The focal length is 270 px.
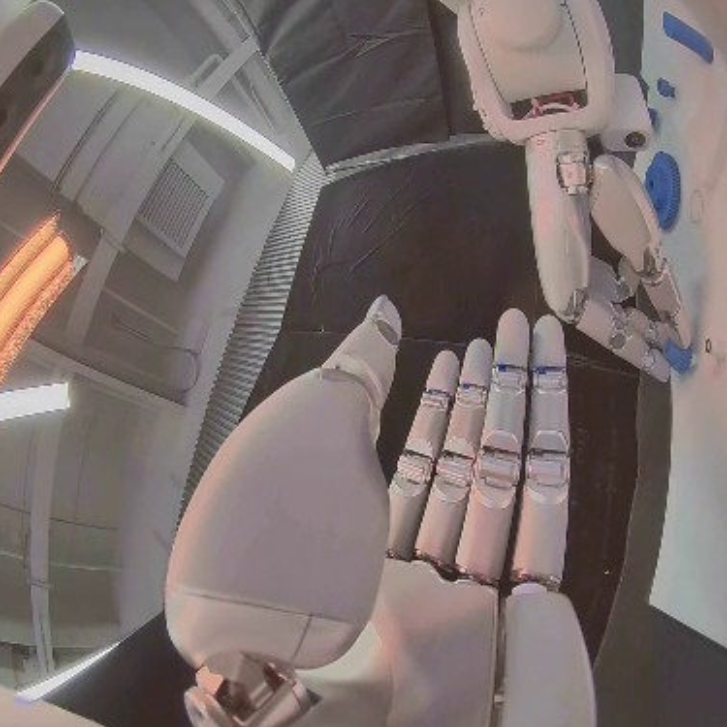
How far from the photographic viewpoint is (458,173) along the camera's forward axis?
0.911 meters

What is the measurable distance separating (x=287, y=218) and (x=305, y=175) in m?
0.282

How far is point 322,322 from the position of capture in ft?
3.377

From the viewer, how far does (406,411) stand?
2.445 feet

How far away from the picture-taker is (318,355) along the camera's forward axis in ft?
3.228

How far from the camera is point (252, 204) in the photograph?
185.9 cm

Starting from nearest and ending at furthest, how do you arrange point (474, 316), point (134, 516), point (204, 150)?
point (474, 316) < point (134, 516) < point (204, 150)

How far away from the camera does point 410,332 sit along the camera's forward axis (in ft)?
2.687

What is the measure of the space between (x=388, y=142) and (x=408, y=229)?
16.99 inches

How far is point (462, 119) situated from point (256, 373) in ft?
4.237

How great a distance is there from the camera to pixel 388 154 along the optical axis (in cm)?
112.2

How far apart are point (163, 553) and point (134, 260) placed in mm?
1748

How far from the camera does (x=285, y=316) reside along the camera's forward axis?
1.172 m

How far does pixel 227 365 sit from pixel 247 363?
8.30 inches

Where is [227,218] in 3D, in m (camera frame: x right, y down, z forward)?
(-1.144, -1.026, 1.986)

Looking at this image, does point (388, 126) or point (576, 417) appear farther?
point (388, 126)

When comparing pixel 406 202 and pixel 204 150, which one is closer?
pixel 406 202

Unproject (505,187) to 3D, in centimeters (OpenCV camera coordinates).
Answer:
(49.5, -51.2, 79.6)

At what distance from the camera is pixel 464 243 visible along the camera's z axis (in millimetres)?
814

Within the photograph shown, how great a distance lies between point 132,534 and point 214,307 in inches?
58.06

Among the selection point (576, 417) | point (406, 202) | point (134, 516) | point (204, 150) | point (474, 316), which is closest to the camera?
point (576, 417)

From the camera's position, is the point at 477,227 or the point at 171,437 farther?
the point at 171,437

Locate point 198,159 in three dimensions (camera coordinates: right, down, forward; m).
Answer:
(-1.335, -1.393, 1.730)
